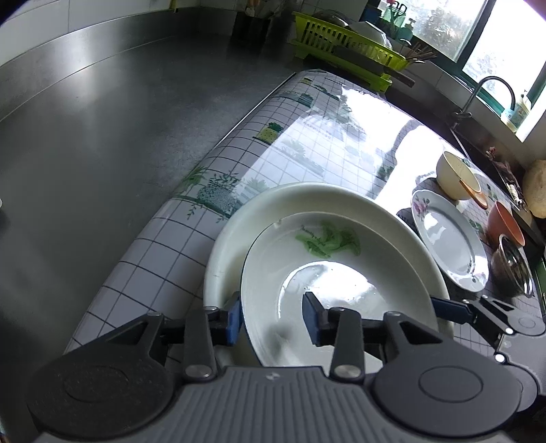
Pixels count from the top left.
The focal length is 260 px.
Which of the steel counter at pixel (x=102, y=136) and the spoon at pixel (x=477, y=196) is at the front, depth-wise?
the steel counter
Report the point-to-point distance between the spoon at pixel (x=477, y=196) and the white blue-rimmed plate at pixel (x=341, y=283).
379 mm
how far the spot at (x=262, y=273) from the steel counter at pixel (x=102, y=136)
312 mm
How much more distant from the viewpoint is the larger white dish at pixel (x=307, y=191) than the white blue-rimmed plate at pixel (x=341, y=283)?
38 mm
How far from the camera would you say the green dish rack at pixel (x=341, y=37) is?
672 mm
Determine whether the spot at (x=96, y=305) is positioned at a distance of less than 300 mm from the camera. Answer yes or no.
yes
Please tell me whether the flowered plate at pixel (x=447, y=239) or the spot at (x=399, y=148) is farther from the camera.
the spot at (x=399, y=148)
